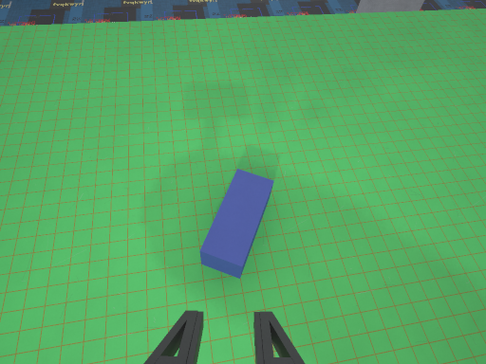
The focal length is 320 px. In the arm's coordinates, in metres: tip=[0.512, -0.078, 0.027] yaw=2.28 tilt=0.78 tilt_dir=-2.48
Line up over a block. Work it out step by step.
Block: at (236, 224)
Going straight down, the gripper lands at: (223, 350)
Gap right in the picture ≈ 0.006 m
Gap up in the picture ≈ 0.083 m
Picture right, in the arm's axes = (cos(yaw), sin(yaw)) = (cos(2.28), sin(2.28)) = (-0.651, 0.759)
Picture up, in the arm's axes = (-sin(yaw), cos(yaw)) = (-0.759, -0.651)
Move = gap right · picture right + gap up · picture up = 0.006 · (-0.651, 0.759) + 0.083 · (-0.759, -0.651) = (-0.067, -0.049) m
Goal = tip + move = (0.512, -0.078) + (-0.067, -0.049) = (0.445, -0.127) m
Length of the move = √((-0.067)² + (-0.049)²) = 0.083 m
Lined up to begin with (within 0.02 m)? 0.083 ≥ 0.02, so no
